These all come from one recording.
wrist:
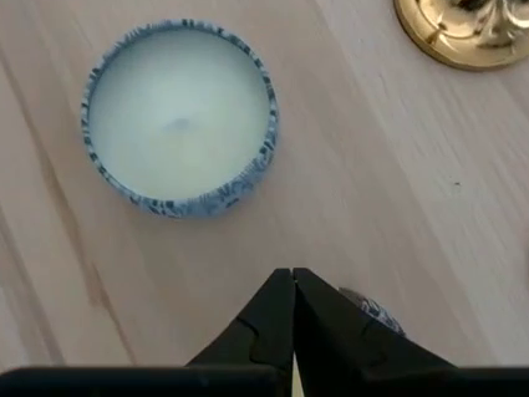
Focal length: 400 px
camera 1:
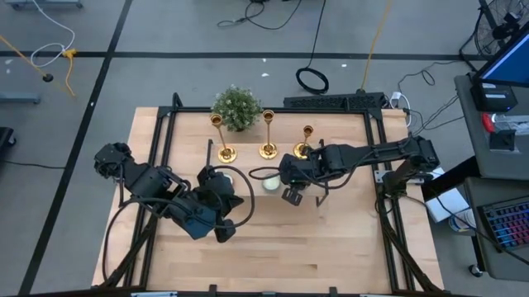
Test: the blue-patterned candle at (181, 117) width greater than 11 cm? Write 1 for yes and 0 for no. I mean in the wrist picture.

0

